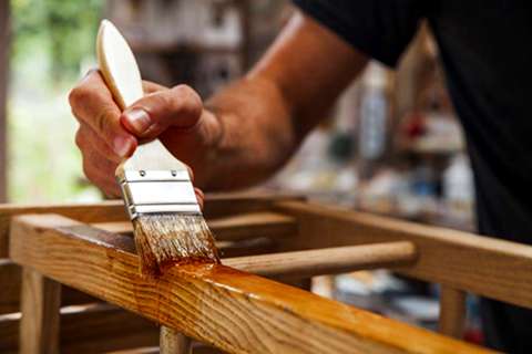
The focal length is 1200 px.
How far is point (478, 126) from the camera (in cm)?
129.9
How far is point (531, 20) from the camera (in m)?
1.244
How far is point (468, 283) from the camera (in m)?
0.998
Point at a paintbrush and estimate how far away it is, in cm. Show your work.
Location: (152, 177)
Opposite edges: (103, 20), (181, 261)
Span in pixels = √((181 - 103)² + (261 - 20)²) = 253 px
True span ≈ 17.4 cm
Distance from the camera = focal length · true span / span in pixels = 1200 · 17.4 / 253 = 82.5 cm
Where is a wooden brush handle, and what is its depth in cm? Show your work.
Location: (126, 95)
Opposite edges: (102, 21), (154, 169)
Span in pixels = √((154 - 102)² + (169 - 21)²) = 157 px
True span ≈ 12.0 cm
Distance from the camera = focal length · true span / span in pixels = 1200 · 12.0 / 157 = 91.7 cm
